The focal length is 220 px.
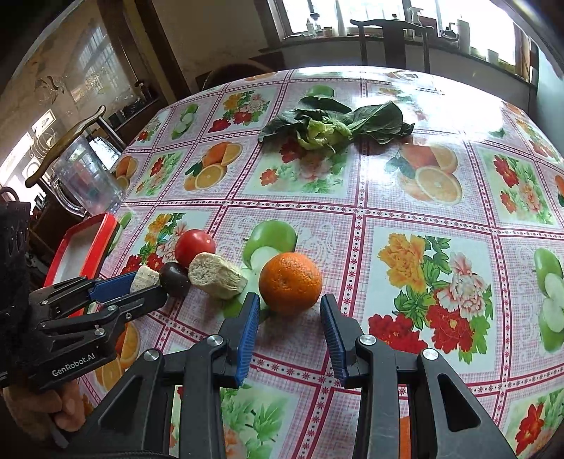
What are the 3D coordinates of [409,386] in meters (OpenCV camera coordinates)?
(0.048, 0.056, 0.061)

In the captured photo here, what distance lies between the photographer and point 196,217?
205 mm

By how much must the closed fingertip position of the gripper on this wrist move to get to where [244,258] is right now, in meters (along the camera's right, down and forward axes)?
(-0.034, -0.025, 0.035)

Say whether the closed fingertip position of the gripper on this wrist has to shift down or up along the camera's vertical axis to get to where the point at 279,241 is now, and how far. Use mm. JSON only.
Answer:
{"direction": "up", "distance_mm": 38}

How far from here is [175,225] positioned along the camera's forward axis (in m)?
0.21

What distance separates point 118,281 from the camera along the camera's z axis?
0.478 feet

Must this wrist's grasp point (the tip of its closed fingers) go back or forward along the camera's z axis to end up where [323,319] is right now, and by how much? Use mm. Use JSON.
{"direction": "back", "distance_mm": 22}

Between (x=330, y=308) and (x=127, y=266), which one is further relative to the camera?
(x=127, y=266)

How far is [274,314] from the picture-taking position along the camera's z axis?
0.438 ft

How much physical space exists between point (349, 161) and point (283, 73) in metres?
0.25

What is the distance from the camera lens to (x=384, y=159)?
0.605 ft

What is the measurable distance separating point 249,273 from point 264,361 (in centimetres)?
6.4

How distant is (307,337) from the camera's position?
12.1cm

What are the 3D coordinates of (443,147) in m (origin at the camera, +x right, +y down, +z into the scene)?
(0.165, -0.102, 0.169)

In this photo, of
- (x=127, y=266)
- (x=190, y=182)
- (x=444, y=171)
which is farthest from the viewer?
(x=190, y=182)

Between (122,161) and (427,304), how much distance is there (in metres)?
0.52

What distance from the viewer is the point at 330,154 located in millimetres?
205

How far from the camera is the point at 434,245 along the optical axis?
129 mm

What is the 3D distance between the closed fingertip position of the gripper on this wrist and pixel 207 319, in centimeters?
6.2

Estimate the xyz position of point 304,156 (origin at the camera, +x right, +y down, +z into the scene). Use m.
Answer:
(0.018, -0.091, 0.214)

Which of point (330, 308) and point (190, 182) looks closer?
point (330, 308)

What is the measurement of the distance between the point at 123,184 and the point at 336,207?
1.284ft

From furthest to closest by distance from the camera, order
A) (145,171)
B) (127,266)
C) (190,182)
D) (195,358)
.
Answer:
(145,171) → (190,182) → (127,266) → (195,358)

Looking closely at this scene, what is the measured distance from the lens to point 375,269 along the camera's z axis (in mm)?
134

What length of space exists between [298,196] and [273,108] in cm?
17.9

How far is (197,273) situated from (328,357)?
0.09m

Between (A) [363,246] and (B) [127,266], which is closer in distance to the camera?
(A) [363,246]
